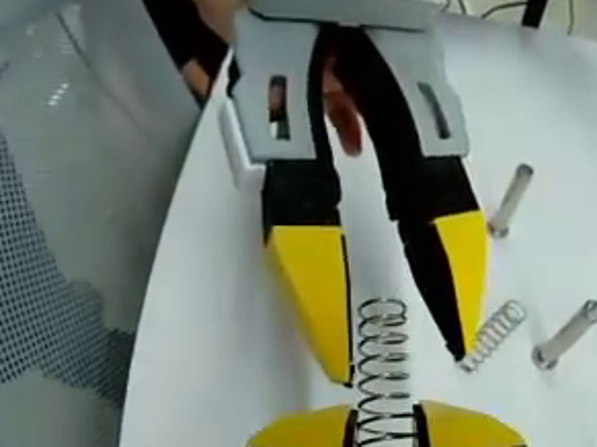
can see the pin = Yes
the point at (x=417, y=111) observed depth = 0.146 m
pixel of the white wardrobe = Not found
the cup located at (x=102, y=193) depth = No cup in this image
